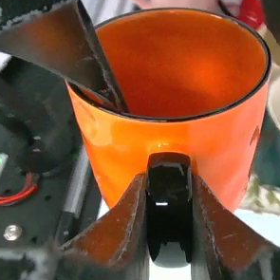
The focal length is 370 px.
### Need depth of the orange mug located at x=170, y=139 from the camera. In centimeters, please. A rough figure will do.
13

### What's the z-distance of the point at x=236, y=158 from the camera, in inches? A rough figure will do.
6

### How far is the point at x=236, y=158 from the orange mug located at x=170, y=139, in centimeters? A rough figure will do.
4

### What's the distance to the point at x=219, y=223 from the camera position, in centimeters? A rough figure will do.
9

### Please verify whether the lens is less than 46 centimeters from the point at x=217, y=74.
yes

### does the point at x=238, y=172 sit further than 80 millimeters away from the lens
yes

